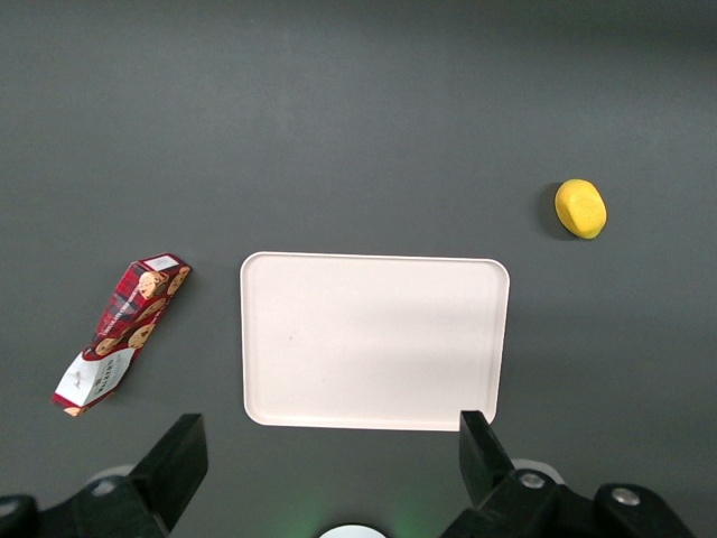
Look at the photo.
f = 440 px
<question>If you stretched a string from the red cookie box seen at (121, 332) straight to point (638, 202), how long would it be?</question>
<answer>0.712 metres</answer>
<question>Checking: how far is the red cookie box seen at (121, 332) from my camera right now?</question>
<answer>0.559 metres</answer>
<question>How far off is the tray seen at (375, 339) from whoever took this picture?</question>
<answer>0.632 metres</answer>
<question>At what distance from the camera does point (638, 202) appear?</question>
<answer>0.592 metres</answer>
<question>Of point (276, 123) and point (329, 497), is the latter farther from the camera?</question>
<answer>yes</answer>
